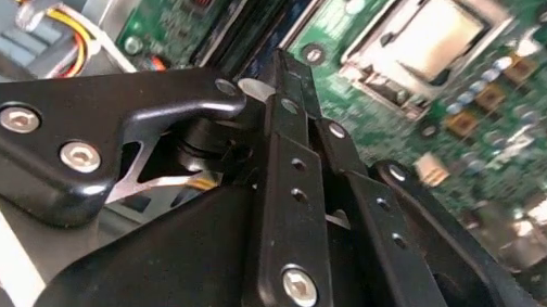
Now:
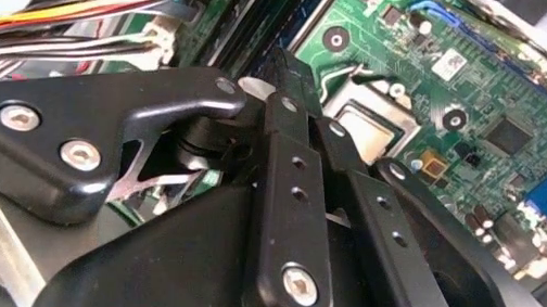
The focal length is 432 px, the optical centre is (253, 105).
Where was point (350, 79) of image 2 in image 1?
out of view
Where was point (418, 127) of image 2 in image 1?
[507, 20]
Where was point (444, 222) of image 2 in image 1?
on the gripper
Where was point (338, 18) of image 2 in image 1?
out of view
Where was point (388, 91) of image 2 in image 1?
out of view
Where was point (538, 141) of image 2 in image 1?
out of view
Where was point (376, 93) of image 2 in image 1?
out of view
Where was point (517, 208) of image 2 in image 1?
out of view
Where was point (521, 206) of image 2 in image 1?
out of view
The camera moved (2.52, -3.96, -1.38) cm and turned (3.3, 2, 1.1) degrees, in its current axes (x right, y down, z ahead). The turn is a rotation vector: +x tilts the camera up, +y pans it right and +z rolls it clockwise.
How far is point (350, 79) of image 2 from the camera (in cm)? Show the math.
Same point in image 1: out of view, so can't triangulate
Depth ≈ 19.7 cm
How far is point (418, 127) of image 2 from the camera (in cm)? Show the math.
Same point in image 1: (507, 20)
Lens distortion: small
With the camera's turn undone = (507, 20) rotated by (-3.3, -2, -1.1) degrees = (483, 42)
Parallax in y = 42 - 127 = -85 px
Pixels from centre = 42 - 105 = -63 px
Depth = (focal length * move down - pixels from centre * move ahead) / parallax = (432 * (-3.96) - (-63) * (-1.38)) / (-85) = (-1710.72 - 86.94) / (-85) = -1797.66 / (-85) = 21.1 cm
